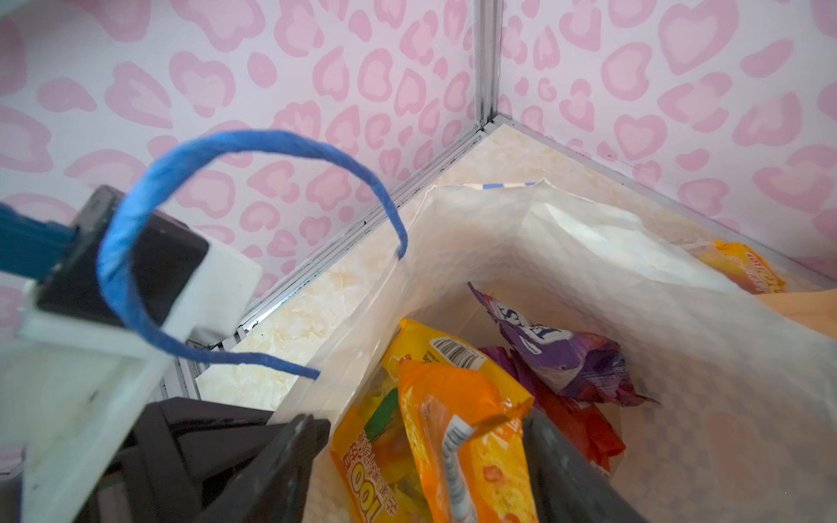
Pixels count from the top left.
Input: If the robot picked up the mango packet at (481,469), which way would it have to carry it in the image to reach the purple packet at (576,362), down or up?
(A) down
(B) up
Output: B
Input: Left or right: which way does the mango packet at (481,469) travel to reach the blue handle at (172,169) in this shot?
(A) right
(B) left
Output: B
Input: Which way, closer to the camera or farther from it, must the purple packet at (576,362) be carried to arrive at the blue handle at (172,169)?
(A) farther
(B) closer
Output: B
